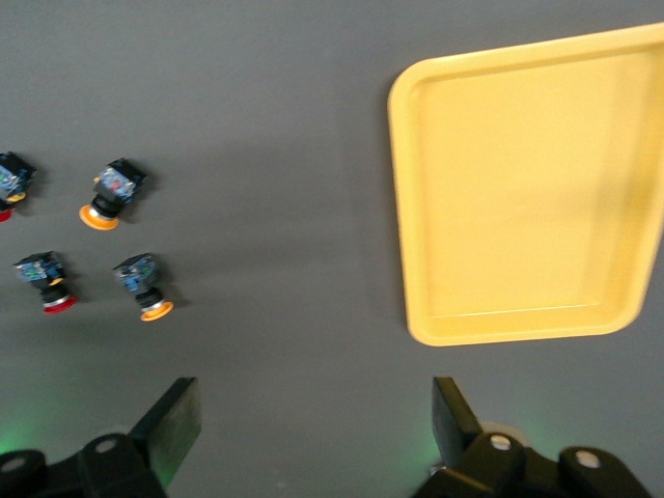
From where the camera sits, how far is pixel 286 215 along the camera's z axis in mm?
465

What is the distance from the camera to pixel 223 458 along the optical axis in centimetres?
70.7

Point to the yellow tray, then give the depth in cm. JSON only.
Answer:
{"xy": [414, 209], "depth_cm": 42.0}

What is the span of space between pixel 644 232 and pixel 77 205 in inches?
25.24

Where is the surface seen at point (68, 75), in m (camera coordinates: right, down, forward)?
(-0.271, -0.179, 0.405)

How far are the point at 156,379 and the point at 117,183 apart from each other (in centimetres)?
33.5

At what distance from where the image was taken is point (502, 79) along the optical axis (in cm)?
37.6

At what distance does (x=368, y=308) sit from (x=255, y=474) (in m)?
0.432

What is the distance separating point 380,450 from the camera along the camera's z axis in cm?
66.7

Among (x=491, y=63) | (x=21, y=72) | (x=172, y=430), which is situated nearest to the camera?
(x=172, y=430)

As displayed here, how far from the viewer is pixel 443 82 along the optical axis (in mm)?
381

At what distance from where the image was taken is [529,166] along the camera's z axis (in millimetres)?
415

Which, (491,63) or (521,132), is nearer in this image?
(491,63)

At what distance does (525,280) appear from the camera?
19.10 inches

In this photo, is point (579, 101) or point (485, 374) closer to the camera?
point (579, 101)

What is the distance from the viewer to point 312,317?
538 millimetres

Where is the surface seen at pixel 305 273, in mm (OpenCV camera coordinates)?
(-37, 29, 503)

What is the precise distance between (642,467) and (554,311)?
377 mm
